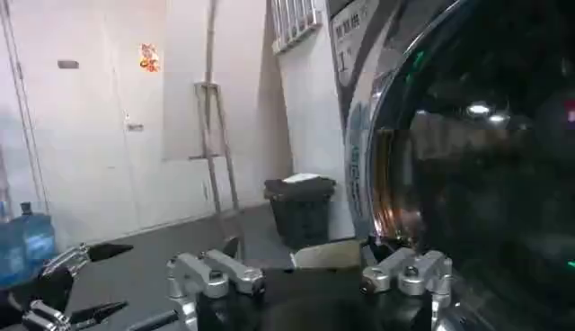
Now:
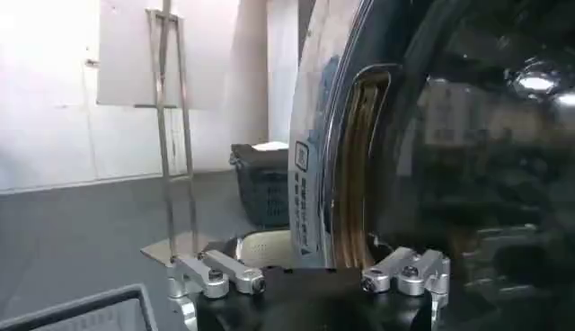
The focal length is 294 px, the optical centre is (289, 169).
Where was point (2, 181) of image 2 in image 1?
[64, 239]
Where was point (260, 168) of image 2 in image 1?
[293, 198]
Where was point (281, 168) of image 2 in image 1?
[310, 196]
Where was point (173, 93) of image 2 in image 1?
[217, 144]
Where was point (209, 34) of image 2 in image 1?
[240, 93]
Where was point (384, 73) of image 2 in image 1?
[391, 127]
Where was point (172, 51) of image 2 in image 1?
[214, 111]
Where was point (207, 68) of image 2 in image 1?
[241, 120]
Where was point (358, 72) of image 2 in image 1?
[379, 129]
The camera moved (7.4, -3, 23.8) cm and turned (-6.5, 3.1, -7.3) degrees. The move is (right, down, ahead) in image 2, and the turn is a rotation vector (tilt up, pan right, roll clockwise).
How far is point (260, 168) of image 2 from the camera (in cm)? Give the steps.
Same point in image 1: (293, 198)
Lens distortion: small
Corrected for the turn = (293, 198) rotated by (6.5, -3.1, 7.3) degrees = (276, 164)
Parallax in x = 276 - 260 = 16 px
Pixels from centre = 276 - 289 = -13 px
Depth = (focal length * move right - pixels from centre * move ahead) / parallax = (294 * 7.4 - (-13) * 23.8) / 16 = (2175.6 - (-309.4)) / 16 = 2485 / 16 = 155.3 cm
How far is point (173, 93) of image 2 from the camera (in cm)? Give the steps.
Same point in image 1: (217, 144)
Lens distortion: small
Corrected for the turn = (217, 144) rotated by (6.5, -3.1, 7.3) degrees = (205, 99)
Parallax in x = 205 - 173 = 32 px
Pixels from centre = 205 - 289 = -84 px
Depth = (focal length * move right - pixels from centre * move ahead) / parallax = (294 * 7.4 - (-84) * 23.8) / 32 = (2175.6 - (-1999.2)) / 32 = 4174.8 / 32 = 130.5 cm
